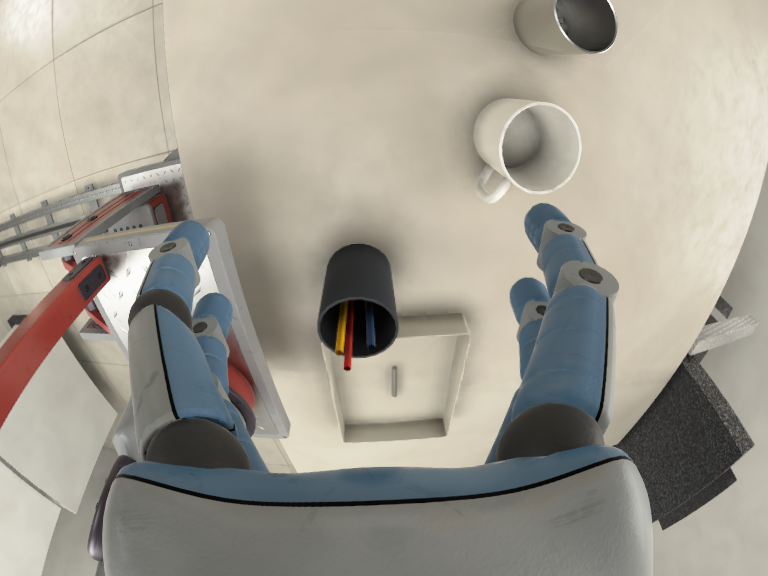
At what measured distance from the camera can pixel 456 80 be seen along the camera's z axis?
31.6 cm

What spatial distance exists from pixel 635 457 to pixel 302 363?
47.73 inches

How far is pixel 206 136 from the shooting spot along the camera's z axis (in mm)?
332

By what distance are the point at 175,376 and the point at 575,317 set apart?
0.080 m

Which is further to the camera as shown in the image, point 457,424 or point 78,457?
point 78,457

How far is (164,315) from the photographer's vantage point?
0.065m

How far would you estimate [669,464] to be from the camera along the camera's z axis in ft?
2.197

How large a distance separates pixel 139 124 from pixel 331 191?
3.767ft

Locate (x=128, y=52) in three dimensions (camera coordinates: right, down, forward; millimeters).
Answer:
(-962, -887, 738)

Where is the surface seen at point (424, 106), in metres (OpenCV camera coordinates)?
(0.046, -0.207, 0.334)

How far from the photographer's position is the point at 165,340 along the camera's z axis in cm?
5.8

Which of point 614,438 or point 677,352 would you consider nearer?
point 677,352

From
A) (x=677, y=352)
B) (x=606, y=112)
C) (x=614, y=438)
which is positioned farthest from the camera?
(x=614, y=438)

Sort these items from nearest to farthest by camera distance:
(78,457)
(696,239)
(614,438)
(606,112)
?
(606,112) → (696,239) → (614,438) → (78,457)

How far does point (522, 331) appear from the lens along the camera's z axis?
4.77 inches

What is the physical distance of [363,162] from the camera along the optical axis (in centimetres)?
36.9

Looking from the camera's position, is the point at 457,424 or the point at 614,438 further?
the point at 614,438

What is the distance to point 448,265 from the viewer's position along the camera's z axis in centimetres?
45.6

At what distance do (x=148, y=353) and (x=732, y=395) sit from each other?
2382 mm

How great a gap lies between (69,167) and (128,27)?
2.272ft

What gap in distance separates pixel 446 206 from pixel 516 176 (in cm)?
9.9

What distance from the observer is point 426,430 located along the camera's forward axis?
0.647 metres

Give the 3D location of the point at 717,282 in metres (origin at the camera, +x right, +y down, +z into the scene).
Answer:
(0.831, -0.014, 0.517)
